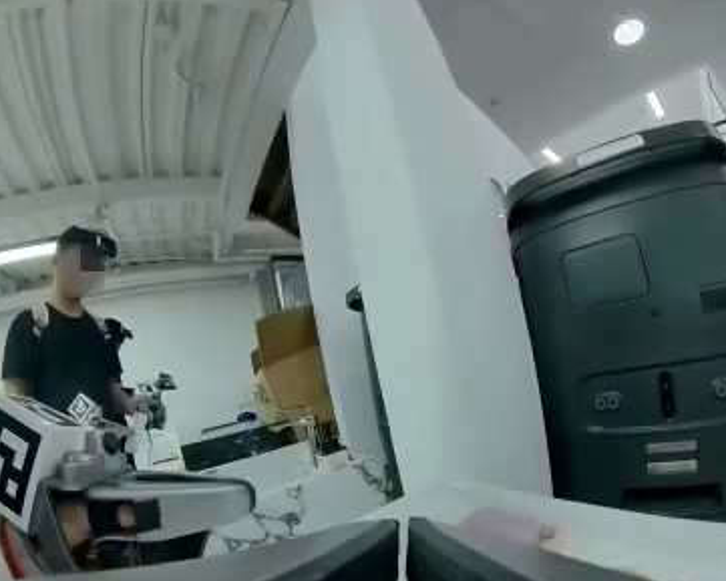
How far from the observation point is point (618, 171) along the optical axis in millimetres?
472

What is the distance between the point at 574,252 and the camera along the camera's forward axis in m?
0.544

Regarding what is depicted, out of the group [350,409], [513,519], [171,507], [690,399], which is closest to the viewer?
[171,507]

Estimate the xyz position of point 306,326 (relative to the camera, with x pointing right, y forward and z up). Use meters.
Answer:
(-0.279, 1.505, -0.172)

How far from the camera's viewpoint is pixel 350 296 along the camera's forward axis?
1.224 metres

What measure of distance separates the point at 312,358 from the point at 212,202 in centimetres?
199.4

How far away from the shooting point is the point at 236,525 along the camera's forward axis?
1.482 feet

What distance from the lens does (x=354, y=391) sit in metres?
1.300

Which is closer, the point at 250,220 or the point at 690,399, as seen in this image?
the point at 690,399

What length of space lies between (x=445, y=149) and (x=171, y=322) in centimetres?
335.0

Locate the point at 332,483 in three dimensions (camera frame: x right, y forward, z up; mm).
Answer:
(-77, 564, -406)

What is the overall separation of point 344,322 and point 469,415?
3.254ft

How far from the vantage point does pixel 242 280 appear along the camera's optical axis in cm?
357.1

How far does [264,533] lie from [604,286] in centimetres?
83.7

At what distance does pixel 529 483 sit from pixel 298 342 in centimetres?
122.0

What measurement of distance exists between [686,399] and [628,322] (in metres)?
0.186

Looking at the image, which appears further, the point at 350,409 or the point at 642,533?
the point at 350,409

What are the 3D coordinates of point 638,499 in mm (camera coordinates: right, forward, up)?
(551, 356, -388)

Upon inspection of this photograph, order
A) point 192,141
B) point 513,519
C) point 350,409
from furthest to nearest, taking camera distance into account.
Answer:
point 192,141 → point 350,409 → point 513,519

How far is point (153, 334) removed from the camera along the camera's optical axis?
9.649 feet

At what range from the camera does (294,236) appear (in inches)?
128.23

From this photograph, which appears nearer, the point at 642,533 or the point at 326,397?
the point at 642,533

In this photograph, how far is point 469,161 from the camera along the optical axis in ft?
2.059
